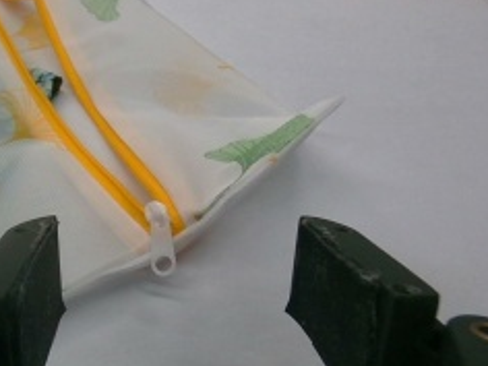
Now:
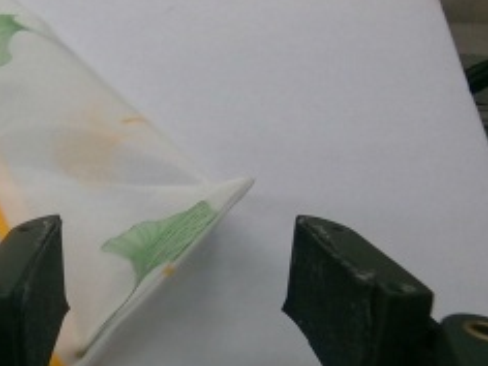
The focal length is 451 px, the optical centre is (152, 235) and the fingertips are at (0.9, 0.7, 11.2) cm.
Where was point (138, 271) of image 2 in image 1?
[243, 165]
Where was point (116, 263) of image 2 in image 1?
[220, 164]
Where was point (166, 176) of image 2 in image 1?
[253, 111]
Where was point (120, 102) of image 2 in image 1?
[209, 54]
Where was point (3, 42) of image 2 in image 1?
[111, 3]
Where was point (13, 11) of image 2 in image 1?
out of view
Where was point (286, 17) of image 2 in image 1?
[355, 5]
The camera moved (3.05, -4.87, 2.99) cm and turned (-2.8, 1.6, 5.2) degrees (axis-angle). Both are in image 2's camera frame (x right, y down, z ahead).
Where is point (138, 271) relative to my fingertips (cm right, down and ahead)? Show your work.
In image 1: (243, 165)
Lens distortion: small
With the camera's turn undone = (243, 165) rotated by (2.8, -1.6, -5.2) degrees = (223, 135)
Disparity in y = 135 - 271 = -136 px
Pixels from centre = 135 - 235 = -100 px
Depth = (focal length * move down - pixels from centre * move ahead) / disparity = (451 * (-4.87) - (-100) * 2.99) / (-136) = (-2196.37 - (-299)) / (-136) = -1897.37 / (-136) = 14.0 cm
Right of the camera = (x - centre x) * depth / focal length = (138 - 152) * 14.0 / 451 = -0.4 cm
Down from the camera = (y - centre y) * depth / focal length = (271 - 235) * 14.0 / 451 = 1.1 cm
Offset = (right, down, depth) - fingertips = (-0.4, 1.1, 14.0) - (0.9, 0.7, 11.2) = (-1.3, 0.4, 2.8) cm
Between the fingers? no
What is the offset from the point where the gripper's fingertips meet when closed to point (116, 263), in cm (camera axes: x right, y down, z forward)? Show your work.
In image 1: (220, 164)
Lens distortion: small
With the camera's turn undone = (220, 164) rotated by (2.8, -1.6, -5.2) degrees = (200, 136)
Disparity in y = 136 - 263 = -127 px
Pixels from centre = 136 - 235 = -99 px
Depth = (focal length * move down - pixels from centre * move ahead) / disparity = (451 * (-4.87) - (-99) * 2.99) / (-127) = (-2196.37 - (-296.01)) / (-127) = -1900.36 / (-127) = 15.0 cm
Right of the camera = (x - centre x) * depth / focal length = (116 - 152) * 15.0 / 451 = -1.2 cm
Down from the camera = (y - centre y) * depth / focal length = (263 - 235) * 15.0 / 451 = 0.9 cm
Offset = (right, down, depth) - fingertips = (-1.2, 0.9, 15.0) - (0.9, 0.7, 11.2) = (-2.1, 0.2, 3.8) cm
Between the fingers? no
